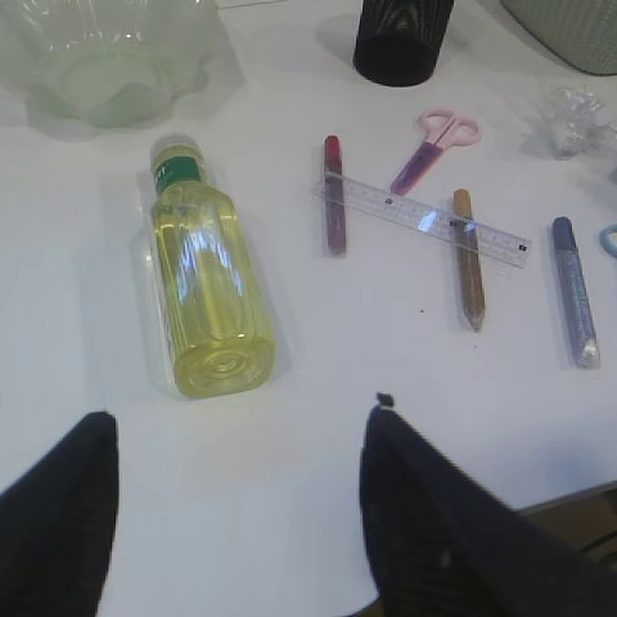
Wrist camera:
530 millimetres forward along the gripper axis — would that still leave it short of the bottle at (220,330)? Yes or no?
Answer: No
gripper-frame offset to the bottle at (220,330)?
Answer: 8 millimetres to the left; 81 millimetres down; 230 millimetres forward
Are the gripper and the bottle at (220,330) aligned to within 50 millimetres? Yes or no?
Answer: No
